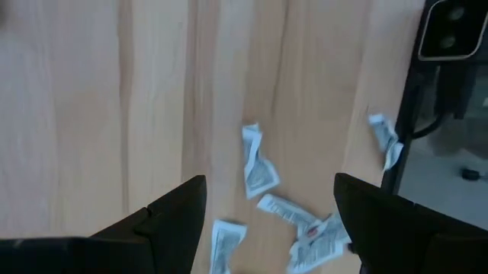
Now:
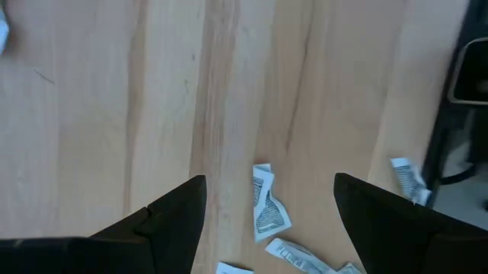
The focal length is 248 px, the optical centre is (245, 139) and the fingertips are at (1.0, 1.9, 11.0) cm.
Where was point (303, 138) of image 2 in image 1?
[288, 100]
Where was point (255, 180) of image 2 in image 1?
[245, 140]
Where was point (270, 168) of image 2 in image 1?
[258, 128]
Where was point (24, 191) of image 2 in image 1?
[24, 159]
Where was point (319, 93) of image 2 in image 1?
[301, 56]
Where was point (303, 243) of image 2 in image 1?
[291, 198]
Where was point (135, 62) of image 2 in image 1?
[124, 30]
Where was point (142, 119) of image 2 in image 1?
[134, 87]
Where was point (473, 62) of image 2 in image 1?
[439, 20]
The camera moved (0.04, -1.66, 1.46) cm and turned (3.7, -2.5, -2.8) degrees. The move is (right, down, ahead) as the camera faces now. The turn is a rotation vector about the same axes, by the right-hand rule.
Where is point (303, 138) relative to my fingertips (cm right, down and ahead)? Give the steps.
Same point in image 1: (288, 100)
Lens distortion: small
Corrected for the turn = (288, 100) rotated by (-3.7, 2.5, 2.8) degrees = (300, 118)
Shift in y = 118 − 138 = -20 px
Pixels from centre = 118 − 139 = -21 px
Depth = (focal length × move down − pixels from centre × move ahead) / shift = (248 × (-1.66) − (-21) × 1.46) / (-20) = (-411.68 − (-30.66)) / (-20) = -381.02 / (-20) = 19.1 cm
Right of the camera = (x − centre x) × depth / focal length = (303 − 245) × 19.1 / 248 = 4.5 cm
Down from the camera = (y − centre y) × depth / focal length = (138 − 139) × 19.1 / 248 = -0.1 cm
From the fingertips = (right, down, depth) − fingertips = (4.5, -0.1, 19.1) − (1.0, 1.9, 11.0) = (3.5, -2.0, 8.1) cm
Between the fingers? no
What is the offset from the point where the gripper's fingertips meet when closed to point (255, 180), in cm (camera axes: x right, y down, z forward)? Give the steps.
Same point in image 1: (245, 140)
Lens distortion: small
Corrected for the turn = (245, 140) rotated by (-3.7, 2.5, 2.8) degrees = (255, 156)
Shift in y = 156 − 180 = -24 px
Pixels from centre = 156 − 139 = 17 px
Depth = (focal length × move down − pixels from centre × move ahead) / shift = (248 × (-1.66) − 17 × 1.46) / (-24) = (-411.68 − 24.82) / (-24) = -436.5 / (-24) = 18.2 cm
Right of the camera = (x − centre x) × depth / focal length = (255 − 245) × 18.2 / 248 = 0.7 cm
Down from the camera = (y − centre y) × depth / focal length = (180 − 139) × 18.2 / 248 = 3.0 cm
From the fingertips = (right, down, depth) − fingertips = (0.7, 3.0, 18.2) − (1.0, 1.9, 11.0) = (-0.3, 1.1, 7.2) cm
Between the fingers? no
